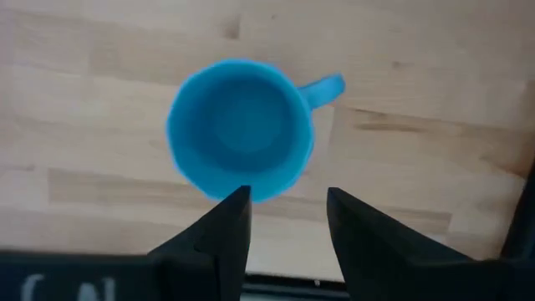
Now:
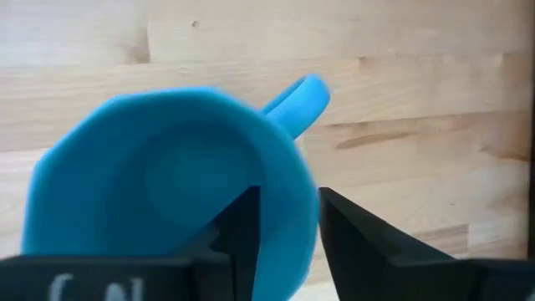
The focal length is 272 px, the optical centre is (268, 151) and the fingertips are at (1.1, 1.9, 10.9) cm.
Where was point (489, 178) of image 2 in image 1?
[483, 183]
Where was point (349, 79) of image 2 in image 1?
[378, 77]
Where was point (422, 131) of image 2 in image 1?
[431, 131]
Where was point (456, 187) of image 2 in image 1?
[449, 182]
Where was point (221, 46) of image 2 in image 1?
[289, 35]
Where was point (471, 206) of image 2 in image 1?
[459, 201]
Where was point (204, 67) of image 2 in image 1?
[274, 48]
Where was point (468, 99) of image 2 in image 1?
[479, 113]
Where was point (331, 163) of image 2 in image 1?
[348, 137]
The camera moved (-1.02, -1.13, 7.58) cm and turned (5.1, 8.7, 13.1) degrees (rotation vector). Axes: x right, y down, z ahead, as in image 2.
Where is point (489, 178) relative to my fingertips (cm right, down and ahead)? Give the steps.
Same point in image 1: (483, 183)
Lens distortion: small
Corrected for the turn = (483, 183) rotated by (-5.1, -8.7, -13.1) degrees = (428, 162)
Parallax in x = 428 - 489 = -61 px
Pixels from centre = 428 - 268 = 160 px
Depth = (focal length * move right - pixels from centre * move ahead) / parallax = (272 * (-1.02) - 160 * 7.58) / (-61) = (-277.44 - 1212.8) / (-61) = -1490.24 / (-61) = 24.4 cm
Right of the camera ~ 20.1 cm
Down from the camera ~ 2.5 cm
From the fingertips = (right, down, depth) - fingertips = (20.1, 2.5, 24.4) - (1.1, 1.9, 10.9) = (19.0, 0.6, 13.5) cm
Between the fingers? no
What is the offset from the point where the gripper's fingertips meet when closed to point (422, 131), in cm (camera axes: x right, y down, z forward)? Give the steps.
Same point in image 1: (431, 131)
Lens distortion: small
Corrected for the turn = (431, 131) rotated by (-5.1, -8.7, -13.1) degrees = (373, 127)
Parallax in x = 373 - 422 = -49 px
Pixels from centre = 373 - 268 = 105 px
Depth = (focal length * move right - pixels from centre * move ahead) / parallax = (272 * (-1.02) - 105 * 7.58) / (-49) = (-277.44 - 795.9) / (-49) = -1073.34 / (-49) = 21.9 cm
Right of the camera ~ 12.6 cm
Down from the camera ~ -1.6 cm
From the fingertips = (right, down, depth) - fingertips = (12.6, -1.6, 21.9) - (1.1, 1.9, 10.9) = (11.5, -3.5, 11.0) cm
Between the fingers? no
